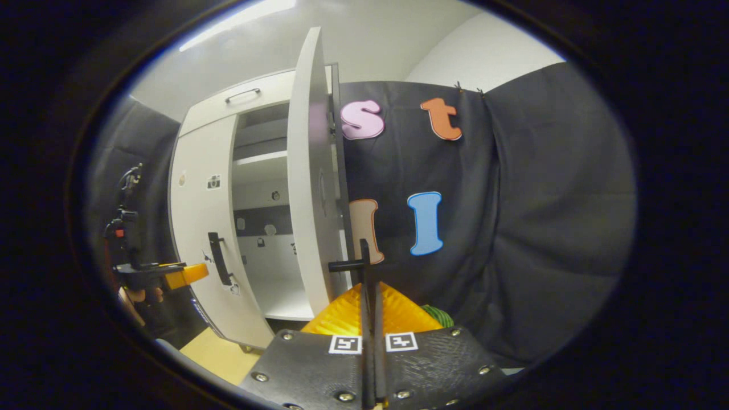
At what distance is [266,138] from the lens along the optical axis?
54.3 cm

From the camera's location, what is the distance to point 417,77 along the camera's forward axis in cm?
134.3

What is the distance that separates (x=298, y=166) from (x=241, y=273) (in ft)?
1.32

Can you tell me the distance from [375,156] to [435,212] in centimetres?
37.2

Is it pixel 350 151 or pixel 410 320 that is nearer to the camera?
pixel 410 320

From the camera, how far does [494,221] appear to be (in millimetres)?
718

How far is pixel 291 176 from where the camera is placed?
0.11 meters

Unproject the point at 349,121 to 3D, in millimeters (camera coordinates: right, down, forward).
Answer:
(-68, -430, 694)

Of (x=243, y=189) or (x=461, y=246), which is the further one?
(x=461, y=246)

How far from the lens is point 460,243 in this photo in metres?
0.75

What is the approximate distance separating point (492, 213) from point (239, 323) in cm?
113.3

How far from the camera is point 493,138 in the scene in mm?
660

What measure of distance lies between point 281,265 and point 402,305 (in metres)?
0.63

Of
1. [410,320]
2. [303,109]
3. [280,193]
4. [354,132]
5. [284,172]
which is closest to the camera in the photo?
[410,320]

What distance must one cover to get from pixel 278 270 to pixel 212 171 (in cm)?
46.2

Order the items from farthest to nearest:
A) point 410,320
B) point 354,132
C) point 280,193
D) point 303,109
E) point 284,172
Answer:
point 354,132 > point 280,193 > point 284,172 > point 303,109 > point 410,320

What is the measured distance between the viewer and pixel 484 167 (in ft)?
2.24

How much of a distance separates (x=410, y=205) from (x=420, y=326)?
0.70 metres

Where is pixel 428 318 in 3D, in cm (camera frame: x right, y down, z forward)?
(3.5, 6.8, 8.0)

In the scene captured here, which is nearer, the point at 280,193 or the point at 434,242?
the point at 280,193

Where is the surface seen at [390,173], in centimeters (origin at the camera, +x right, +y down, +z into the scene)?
(10.4, -17.0, 73.3)

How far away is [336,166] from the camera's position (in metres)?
0.36

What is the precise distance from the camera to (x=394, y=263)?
774 mm
